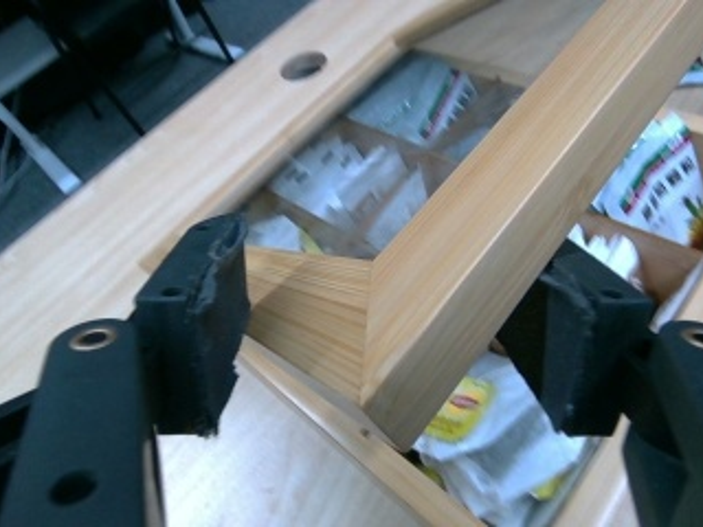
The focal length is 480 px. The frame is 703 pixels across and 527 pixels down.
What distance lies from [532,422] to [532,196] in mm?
126

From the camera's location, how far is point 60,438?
5.4cm

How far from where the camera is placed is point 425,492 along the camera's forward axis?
0.545 feet

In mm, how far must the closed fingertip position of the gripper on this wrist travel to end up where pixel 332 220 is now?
158

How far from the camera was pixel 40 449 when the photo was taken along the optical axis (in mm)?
53

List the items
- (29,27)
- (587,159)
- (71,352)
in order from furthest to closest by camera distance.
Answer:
(29,27)
(587,159)
(71,352)

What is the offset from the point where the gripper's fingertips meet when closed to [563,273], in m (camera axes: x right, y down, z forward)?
(0.032, 0.000, -0.024)

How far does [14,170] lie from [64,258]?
1.81m

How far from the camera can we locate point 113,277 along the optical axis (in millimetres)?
372

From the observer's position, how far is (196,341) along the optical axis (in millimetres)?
78

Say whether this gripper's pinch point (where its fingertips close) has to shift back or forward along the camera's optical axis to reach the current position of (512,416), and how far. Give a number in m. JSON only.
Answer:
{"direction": "forward", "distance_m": 0.068}

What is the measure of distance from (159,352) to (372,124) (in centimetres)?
24.2

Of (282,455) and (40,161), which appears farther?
(40,161)

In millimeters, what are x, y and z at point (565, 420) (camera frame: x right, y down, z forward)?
(38, 28, 85)

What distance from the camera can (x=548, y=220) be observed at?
0.09 m

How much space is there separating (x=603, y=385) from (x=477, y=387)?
0.384 ft

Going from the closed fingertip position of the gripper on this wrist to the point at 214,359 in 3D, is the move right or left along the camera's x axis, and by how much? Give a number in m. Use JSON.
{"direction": "left", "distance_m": 0.031}

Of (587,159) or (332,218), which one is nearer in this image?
(587,159)

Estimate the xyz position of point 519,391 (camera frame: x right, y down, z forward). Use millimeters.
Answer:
(64, 49, 185)

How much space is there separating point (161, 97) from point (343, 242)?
6.157ft

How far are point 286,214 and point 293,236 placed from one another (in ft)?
0.05

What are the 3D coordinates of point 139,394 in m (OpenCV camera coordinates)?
(-0.028, 0.017, 0.062)

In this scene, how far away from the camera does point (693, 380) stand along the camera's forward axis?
63 millimetres

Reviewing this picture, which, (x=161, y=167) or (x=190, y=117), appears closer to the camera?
(x=161, y=167)

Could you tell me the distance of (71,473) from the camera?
0.05m

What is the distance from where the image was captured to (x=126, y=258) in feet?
1.25

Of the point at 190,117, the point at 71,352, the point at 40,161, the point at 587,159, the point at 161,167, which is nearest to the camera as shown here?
the point at 71,352
